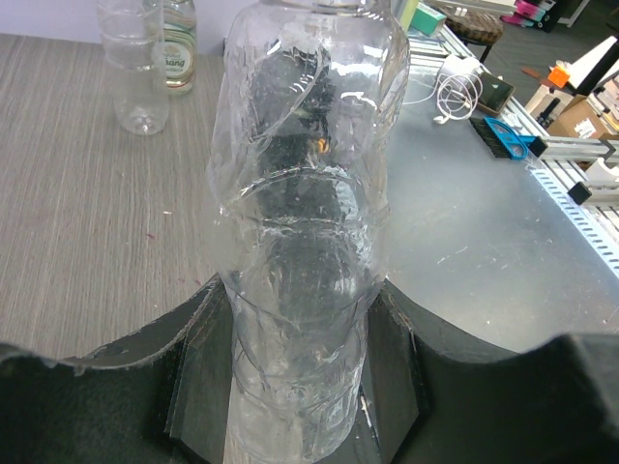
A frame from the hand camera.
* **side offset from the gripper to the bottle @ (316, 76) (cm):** 0.5 to the right
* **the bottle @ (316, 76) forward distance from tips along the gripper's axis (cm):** 1.3
